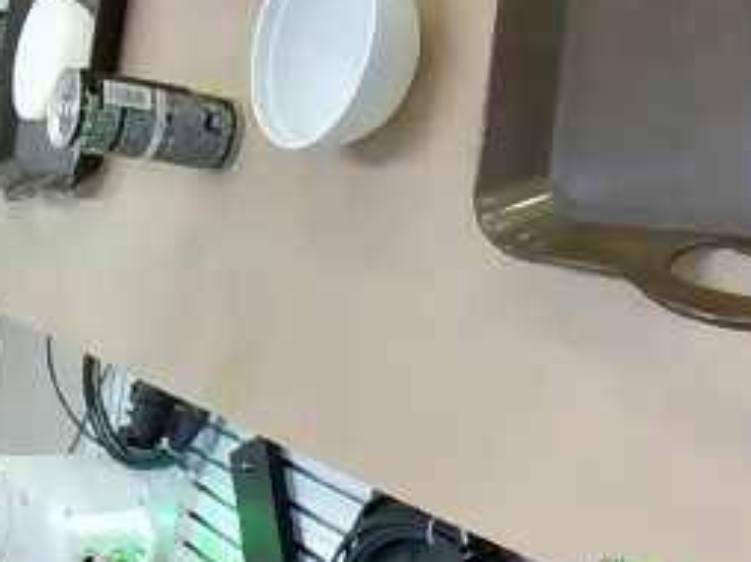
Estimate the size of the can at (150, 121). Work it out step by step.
Actual size ≈ 11.8 cm
Opposite edges: (53, 106), (236, 136)
Size in the image = √((236 − 53)² + (136 − 106)²) = 185 px
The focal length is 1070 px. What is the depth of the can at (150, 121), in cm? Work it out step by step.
Depth = focal length × actual size ÷ size in the image = 1070 × 11.8 ÷ 185 = 68.2 cm
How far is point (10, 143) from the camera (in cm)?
111.0
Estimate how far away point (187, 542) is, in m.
0.994
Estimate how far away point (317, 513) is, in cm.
82.5
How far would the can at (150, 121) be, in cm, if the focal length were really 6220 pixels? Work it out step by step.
Depth = focal length × actual size ÷ size in the image = 6220 × 11.8 ÷ 185 = 396.7 cm
